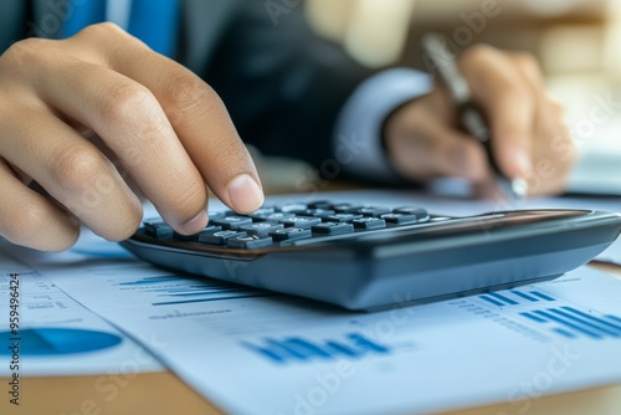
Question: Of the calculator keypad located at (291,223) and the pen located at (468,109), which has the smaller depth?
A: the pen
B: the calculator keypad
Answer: B

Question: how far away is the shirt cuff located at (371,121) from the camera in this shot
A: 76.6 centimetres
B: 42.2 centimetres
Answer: A

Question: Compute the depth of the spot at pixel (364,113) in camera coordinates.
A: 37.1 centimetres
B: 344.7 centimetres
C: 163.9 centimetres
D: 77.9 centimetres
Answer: D

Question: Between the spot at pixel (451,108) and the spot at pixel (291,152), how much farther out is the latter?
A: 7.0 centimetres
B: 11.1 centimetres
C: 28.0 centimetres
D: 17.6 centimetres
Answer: B

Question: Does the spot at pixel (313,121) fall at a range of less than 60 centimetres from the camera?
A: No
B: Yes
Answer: A

